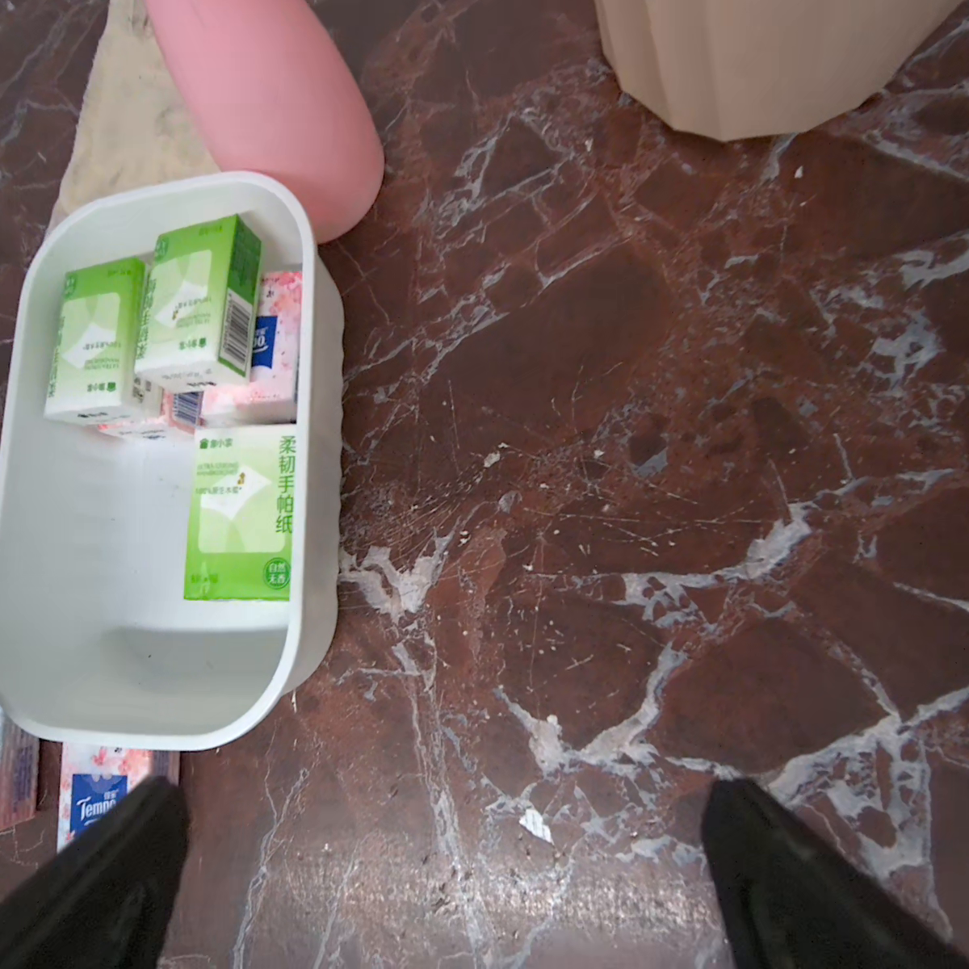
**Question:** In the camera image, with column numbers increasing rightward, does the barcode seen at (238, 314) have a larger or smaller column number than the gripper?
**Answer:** smaller

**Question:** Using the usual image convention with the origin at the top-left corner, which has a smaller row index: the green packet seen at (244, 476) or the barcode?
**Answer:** the barcode

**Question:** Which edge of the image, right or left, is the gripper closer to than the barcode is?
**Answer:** right

